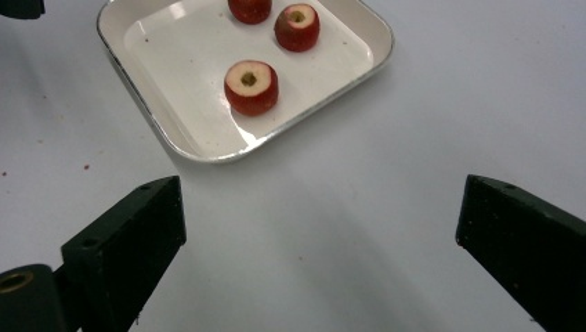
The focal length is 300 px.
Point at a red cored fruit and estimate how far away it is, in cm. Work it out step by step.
Position in the image: (250, 82)
Edge pixels: (251, 60), (251, 115)
Span in the image = 115 - 60 = 55 px
Real span ≈ 3.1 cm
Depth = focal length * real span / span in the image = 300 * 3.1 / 55 = 16.9 cm
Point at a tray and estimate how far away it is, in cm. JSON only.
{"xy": [176, 42], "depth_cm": 20.3}
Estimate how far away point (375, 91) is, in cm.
18.9
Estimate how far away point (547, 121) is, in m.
0.18
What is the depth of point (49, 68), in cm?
19.6
